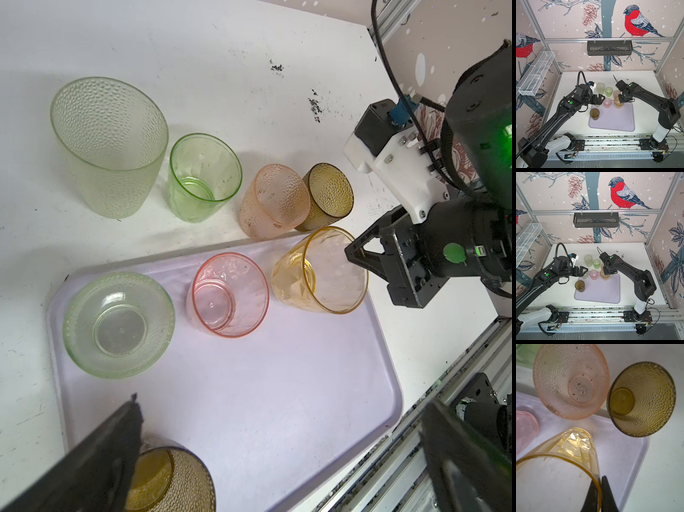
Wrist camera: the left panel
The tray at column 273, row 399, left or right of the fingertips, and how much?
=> It comes to 0.7 cm left.
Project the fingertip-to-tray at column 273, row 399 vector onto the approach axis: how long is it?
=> Approximately 16.4 cm.
